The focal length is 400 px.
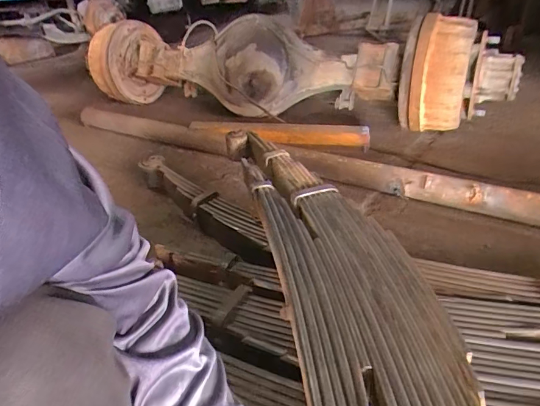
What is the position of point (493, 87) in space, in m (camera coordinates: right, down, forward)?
(0.713, -0.368, 1.271)

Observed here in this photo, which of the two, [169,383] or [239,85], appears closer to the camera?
[169,383]

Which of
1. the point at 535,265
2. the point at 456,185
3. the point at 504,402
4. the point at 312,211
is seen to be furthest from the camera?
the point at 456,185

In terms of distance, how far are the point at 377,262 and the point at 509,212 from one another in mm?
513

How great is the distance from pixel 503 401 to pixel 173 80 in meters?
1.602

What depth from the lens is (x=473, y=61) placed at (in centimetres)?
127.0

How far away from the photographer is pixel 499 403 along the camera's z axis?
0.473 m

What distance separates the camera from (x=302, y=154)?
1.154 meters

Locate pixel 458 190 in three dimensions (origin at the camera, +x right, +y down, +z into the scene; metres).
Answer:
(0.452, -0.031, 0.952)

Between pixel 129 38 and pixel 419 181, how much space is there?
134.2cm

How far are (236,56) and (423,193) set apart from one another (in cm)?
78.9

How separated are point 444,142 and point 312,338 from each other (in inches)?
44.49

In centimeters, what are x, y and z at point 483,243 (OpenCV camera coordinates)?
(47.1, 9.0, 87.6)

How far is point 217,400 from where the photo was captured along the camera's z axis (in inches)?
10.64

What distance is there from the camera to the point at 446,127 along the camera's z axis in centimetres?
132.3

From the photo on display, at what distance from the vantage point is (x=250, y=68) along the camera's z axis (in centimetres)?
137.8

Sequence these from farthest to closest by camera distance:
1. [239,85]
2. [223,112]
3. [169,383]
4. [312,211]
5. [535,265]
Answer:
[223,112], [239,85], [535,265], [312,211], [169,383]

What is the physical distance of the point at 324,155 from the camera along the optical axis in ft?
3.700

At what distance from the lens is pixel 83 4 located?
230.2 centimetres

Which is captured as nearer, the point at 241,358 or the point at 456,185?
the point at 241,358

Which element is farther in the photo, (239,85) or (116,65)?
(116,65)

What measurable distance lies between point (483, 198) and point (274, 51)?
2.646ft

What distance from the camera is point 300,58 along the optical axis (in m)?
1.361
